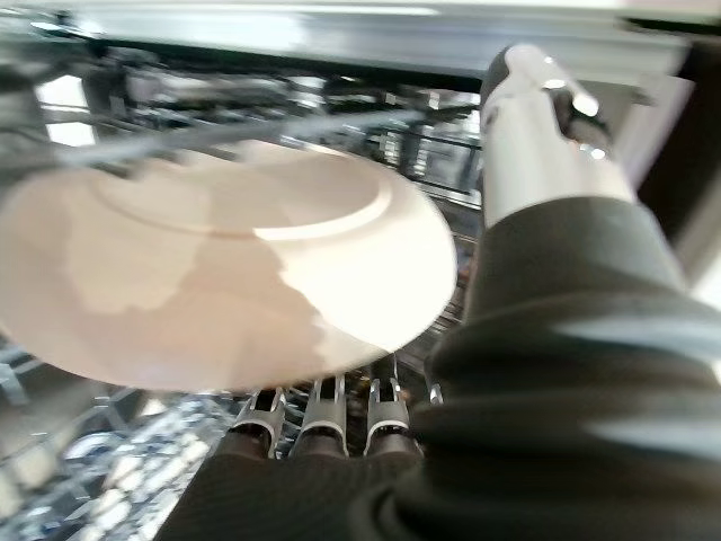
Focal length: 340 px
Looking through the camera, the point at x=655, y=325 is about 0.042 m away.
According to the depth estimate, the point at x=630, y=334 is 0.043 m from the camera.
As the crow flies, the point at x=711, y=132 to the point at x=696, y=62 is 0.021 m.
